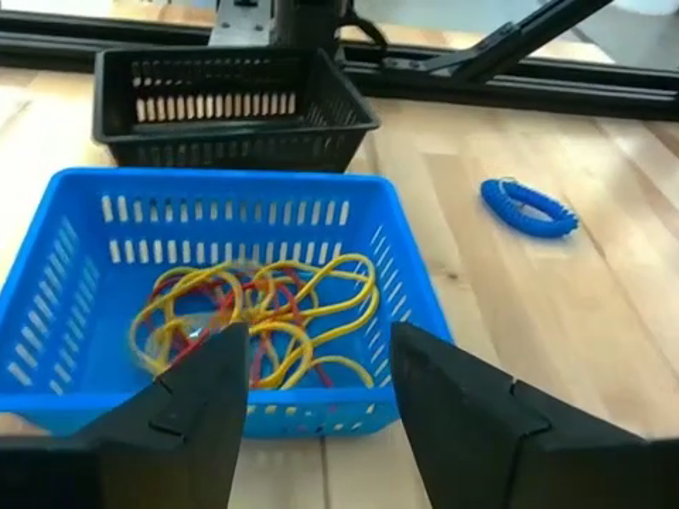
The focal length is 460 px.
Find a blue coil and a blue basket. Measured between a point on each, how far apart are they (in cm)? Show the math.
Blue coil: pixel (508, 195), depth ≈ 30.7 cm
Blue basket: pixel (130, 224), depth ≈ 21.4 cm
Difference across the image ≈ 22.5 cm
Depth difference = 30.7 - 21.4 = 9.3 cm
Total distance = sqrt(difference across the image^2 + depth difference^2) = sqrt(22.5^2 + 9.3^2) = 24.3 cm
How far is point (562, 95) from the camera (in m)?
0.401
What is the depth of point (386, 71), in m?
0.385
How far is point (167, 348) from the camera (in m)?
0.201
